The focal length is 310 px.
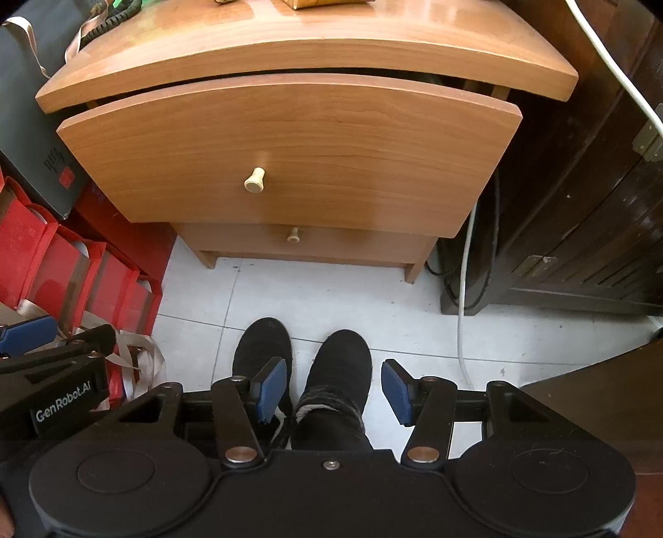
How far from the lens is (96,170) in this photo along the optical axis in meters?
0.199

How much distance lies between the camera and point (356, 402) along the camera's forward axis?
42.2 centimetres

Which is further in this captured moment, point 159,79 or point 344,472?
point 159,79

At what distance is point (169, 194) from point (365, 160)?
183mm

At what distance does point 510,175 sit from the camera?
0.273m

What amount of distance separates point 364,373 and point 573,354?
47.9 centimetres

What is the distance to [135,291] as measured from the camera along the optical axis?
0.462 m

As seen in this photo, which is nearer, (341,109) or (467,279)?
(341,109)

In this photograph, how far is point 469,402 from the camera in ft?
0.265

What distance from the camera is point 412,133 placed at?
6.76 inches

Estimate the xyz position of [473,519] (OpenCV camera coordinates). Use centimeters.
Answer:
(2.3, 3.8, 3.7)

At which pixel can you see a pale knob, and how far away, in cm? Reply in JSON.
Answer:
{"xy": [254, 181], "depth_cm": 20.4}

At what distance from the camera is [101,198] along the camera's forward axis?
331 millimetres

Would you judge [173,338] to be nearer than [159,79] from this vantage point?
No

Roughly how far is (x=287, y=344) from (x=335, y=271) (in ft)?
0.537

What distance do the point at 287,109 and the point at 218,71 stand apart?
52 millimetres

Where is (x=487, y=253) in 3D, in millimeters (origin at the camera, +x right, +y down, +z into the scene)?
(184, -50, 341)

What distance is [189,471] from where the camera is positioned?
0.155ft
